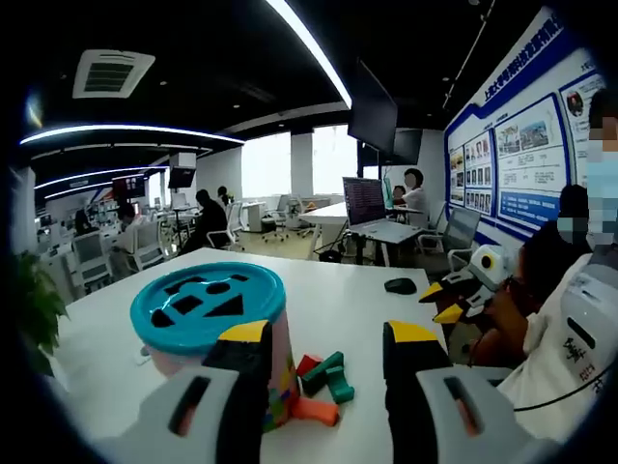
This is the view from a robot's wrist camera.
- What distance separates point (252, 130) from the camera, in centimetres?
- The camera is 465.9 centimetres from point (252, 130).
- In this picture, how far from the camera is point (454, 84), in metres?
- Approximately 2.016 metres.
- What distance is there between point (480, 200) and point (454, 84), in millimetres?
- 1906 millimetres
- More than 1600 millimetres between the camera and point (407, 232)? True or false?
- False.
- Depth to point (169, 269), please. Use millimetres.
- It's about 724 millimetres away.
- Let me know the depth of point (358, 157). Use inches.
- About 39.6 inches.
